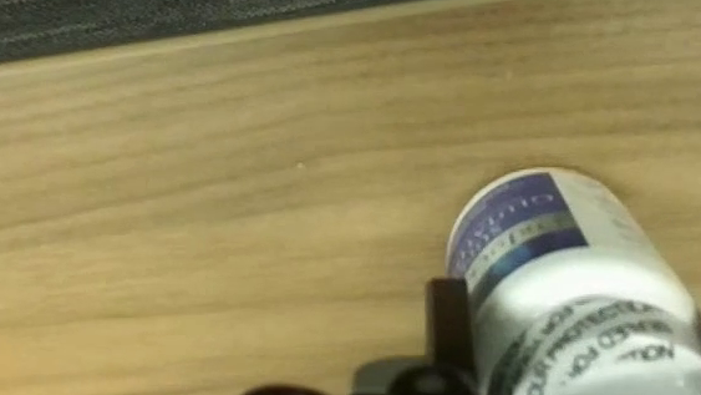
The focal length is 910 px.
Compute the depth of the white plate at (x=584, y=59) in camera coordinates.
This photo doesn't show any white plate.
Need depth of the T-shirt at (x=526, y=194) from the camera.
I can't find the T-shirt in this picture.
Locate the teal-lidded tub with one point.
I can't find the teal-lidded tub in this picture.
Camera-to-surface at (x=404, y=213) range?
22.2 centimetres
